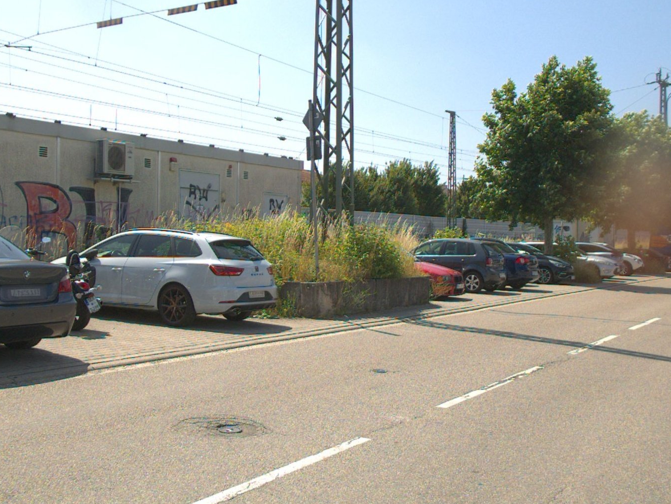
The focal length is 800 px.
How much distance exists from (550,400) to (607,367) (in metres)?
2.71

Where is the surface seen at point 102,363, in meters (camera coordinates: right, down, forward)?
(-2.63, 1.19, 8.96)

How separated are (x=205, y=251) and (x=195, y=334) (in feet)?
4.45

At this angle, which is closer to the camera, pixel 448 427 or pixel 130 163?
pixel 448 427

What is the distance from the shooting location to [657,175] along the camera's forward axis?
44507 mm

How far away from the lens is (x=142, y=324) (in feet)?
41.6

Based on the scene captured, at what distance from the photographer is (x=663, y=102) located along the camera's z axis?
63.6 m

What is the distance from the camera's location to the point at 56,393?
24.4 ft

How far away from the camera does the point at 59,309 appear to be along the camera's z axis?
8.47 m

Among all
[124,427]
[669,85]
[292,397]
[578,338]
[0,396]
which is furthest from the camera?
[669,85]

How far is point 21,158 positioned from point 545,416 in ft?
42.0

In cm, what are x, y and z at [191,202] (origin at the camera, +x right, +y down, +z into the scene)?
(-375, -122, 2073)

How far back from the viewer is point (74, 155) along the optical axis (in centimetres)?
1758

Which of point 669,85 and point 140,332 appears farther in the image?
point 669,85

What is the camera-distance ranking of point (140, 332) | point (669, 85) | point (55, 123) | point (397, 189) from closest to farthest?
point (140, 332), point (55, 123), point (669, 85), point (397, 189)

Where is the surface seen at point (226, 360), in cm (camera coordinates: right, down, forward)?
(-135, 127, 986)

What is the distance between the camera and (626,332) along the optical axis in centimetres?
1466

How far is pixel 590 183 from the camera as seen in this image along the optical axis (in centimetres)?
3193

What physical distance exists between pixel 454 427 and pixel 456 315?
10.3m

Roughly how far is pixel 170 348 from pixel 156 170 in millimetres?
10175

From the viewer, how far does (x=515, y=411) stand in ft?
24.6

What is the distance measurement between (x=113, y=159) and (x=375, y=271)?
6.49m
